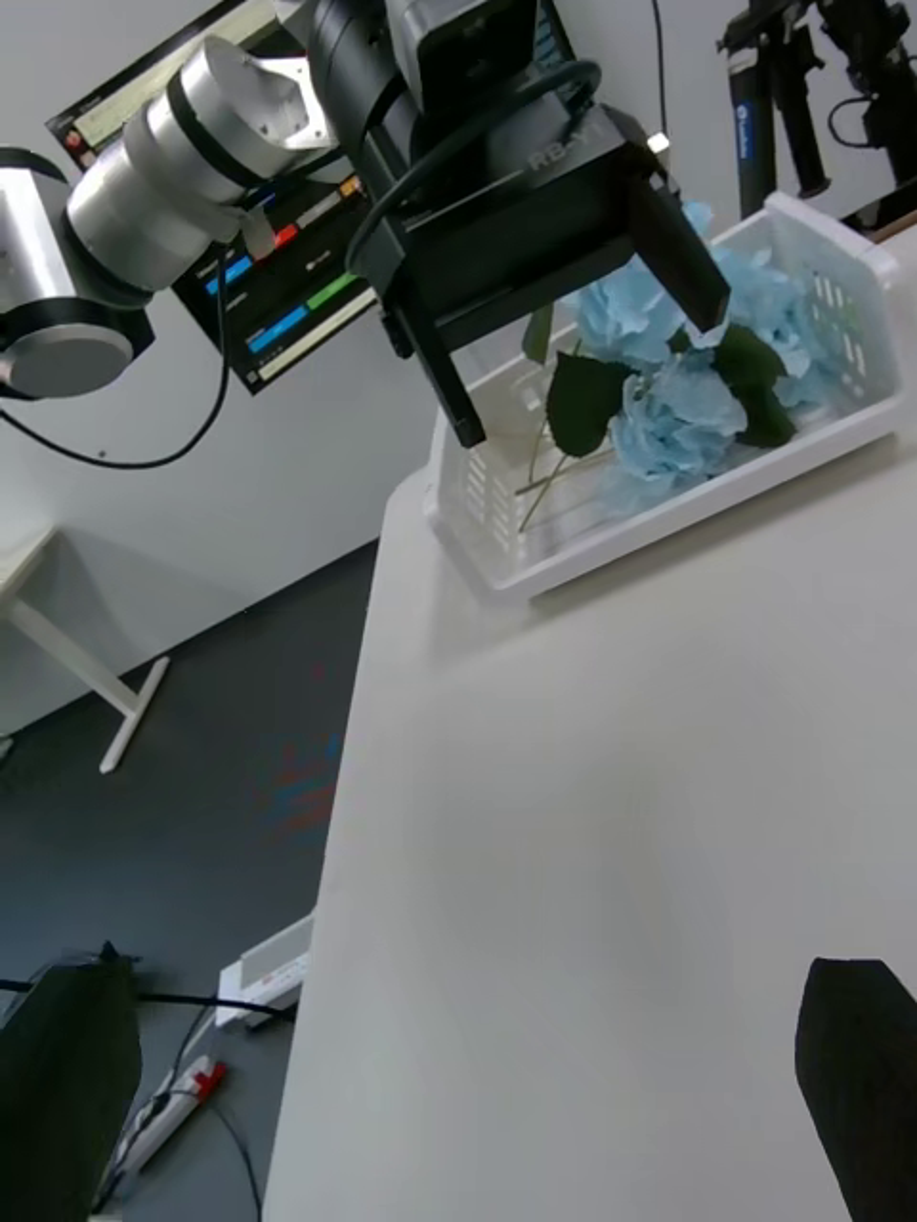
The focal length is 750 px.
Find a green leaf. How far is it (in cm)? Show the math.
Location: (581, 401)
Edges: (571, 454), (595, 360)
Size in pixels = √((595 - 571)² + (454 - 360)²) = 97 px
Actual size ≈ 7.5 cm
Depth = focal length × actual size / size in pixels = 750 × 7.5 / 97 = 58.0 cm
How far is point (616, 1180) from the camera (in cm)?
31.3
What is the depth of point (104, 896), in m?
2.187
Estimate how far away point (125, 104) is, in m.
1.568
